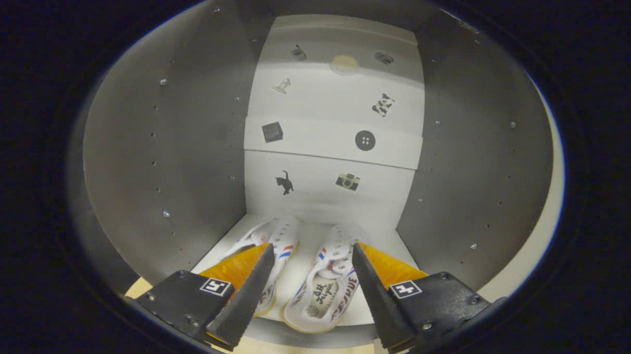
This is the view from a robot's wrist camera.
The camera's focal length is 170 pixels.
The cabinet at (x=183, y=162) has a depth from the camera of 6.1 inches.
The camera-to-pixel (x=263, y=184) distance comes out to 12.8 inches.
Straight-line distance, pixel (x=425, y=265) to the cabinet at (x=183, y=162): 15.5 inches.
